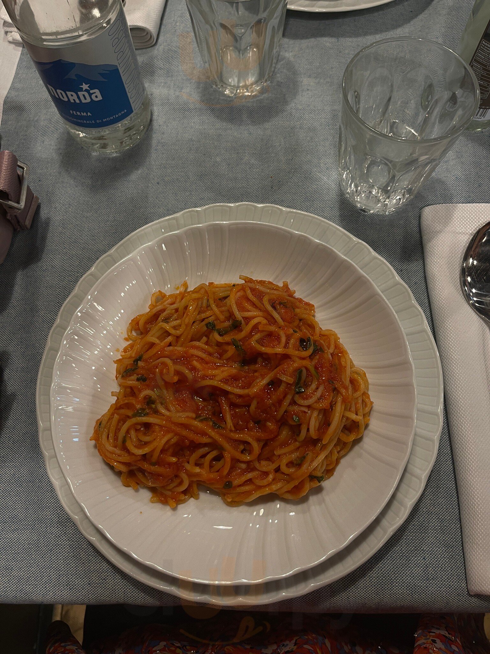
Prompt: Is the white ceramic plate at [421, 431]'s width bigger than 10 cm?
Response: Yep

Prompt: Let's figure out how wide the scalloped rim bowl at [207, 517] is. Tell me briefly.
Response: Just about 21.2 cm.

Prompt: Determine whether the norda bottle label at [92, 77] is wider than 3 cm.
Response: Yep

Prompt: Tell me the width of the spaghetti with tomato sauce in the real world. Tell me briefly.
Response: About 16.3 cm across.

Prompt: What's the z-distance of the spaghetti with tomato sauce from the camera? Answer in a sentence.
Response: It's 34.0 cm away.

